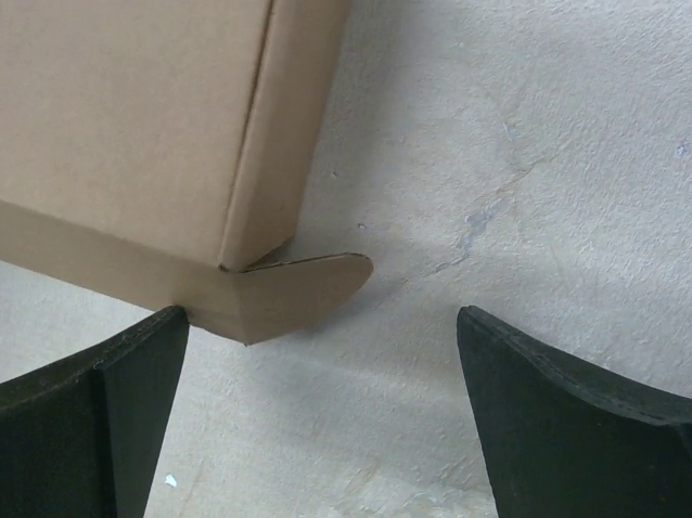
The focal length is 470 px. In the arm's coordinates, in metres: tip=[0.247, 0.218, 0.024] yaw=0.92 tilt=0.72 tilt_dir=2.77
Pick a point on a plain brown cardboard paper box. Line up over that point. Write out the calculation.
Plain brown cardboard paper box: pixel (88, 130)
Where the gripper would land: (320, 315)
Error right in the image ≈ -0.047 m
Error up in the image ≈ 0.055 m
Image right, in the arm's axes = (cos(yaw), sin(yaw)) = (cos(0.92), sin(0.92)) = (0.606, 0.796)
Image up, in the arm's axes = (-sin(yaw), cos(yaw)) = (-0.796, 0.606)
Move = error right × image right + error up × image up = -0.047 × (0.606, 0.796) + 0.055 × (-0.796, 0.606) = (-0.072, -0.004) m
Target = tip + move = (0.247, 0.218) + (-0.072, -0.004) = (0.175, 0.214) m
Length of the move = √((-0.072)² + (-0.004)²) = 0.072 m
Lined up to begin with (within 0.02 m)? 0.072 ≥ 0.02, so no
